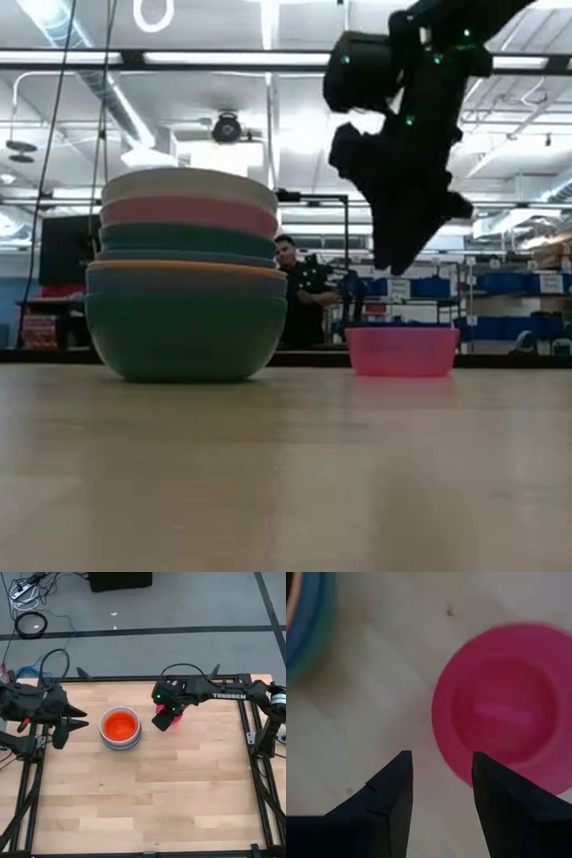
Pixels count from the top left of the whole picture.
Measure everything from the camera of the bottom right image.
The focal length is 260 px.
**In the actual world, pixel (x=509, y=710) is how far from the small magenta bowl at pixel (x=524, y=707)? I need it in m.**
Roughly 0.012 m.

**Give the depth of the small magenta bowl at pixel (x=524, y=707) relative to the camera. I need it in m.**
Roughly 0.221 m.

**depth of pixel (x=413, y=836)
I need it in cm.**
Roughly 23.1 cm.

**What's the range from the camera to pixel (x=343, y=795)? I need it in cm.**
Roughly 23.0 cm.

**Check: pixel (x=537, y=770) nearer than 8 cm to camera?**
No.

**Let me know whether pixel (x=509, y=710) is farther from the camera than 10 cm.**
Yes.

